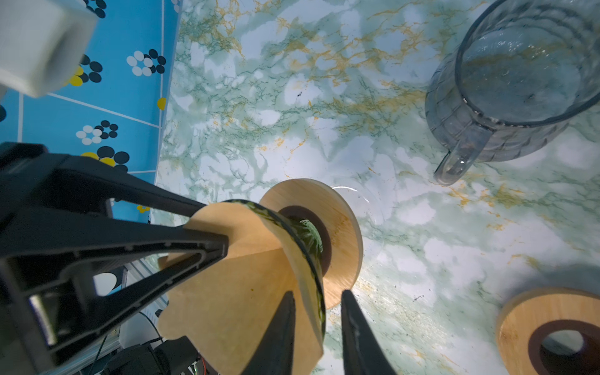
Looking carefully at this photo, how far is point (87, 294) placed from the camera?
95 millimetres

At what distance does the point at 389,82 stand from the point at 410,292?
233 millimetres

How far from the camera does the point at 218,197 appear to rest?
0.388 meters

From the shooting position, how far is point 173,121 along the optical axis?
1.446ft

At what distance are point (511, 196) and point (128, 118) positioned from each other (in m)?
0.683

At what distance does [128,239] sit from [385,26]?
0.966ft

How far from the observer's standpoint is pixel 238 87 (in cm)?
35.3

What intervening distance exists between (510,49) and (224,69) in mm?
390

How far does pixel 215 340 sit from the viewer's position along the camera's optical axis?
0.386 feet

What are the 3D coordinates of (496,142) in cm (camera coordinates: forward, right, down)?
(15.9, 13.5, -2.8)

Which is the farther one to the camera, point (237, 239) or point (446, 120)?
point (446, 120)

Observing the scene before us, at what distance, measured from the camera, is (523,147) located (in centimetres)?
16.6

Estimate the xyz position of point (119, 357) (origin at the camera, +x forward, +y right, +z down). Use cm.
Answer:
(32.7, -31.0, 25.5)

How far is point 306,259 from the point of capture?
0.099 meters

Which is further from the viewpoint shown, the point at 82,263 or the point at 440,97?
the point at 440,97

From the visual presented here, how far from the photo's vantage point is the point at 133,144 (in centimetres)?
49.2

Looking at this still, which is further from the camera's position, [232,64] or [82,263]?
[232,64]

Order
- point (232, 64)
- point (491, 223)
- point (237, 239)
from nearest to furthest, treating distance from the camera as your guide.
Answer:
point (237, 239) < point (491, 223) < point (232, 64)

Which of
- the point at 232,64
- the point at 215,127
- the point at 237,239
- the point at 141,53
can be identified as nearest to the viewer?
the point at 237,239

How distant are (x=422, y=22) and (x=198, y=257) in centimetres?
29.3

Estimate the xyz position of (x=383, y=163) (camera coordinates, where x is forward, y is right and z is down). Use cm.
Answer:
(25.2, 8.0, -2.1)

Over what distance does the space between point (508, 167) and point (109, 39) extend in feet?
2.179

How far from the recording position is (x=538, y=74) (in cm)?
18.7
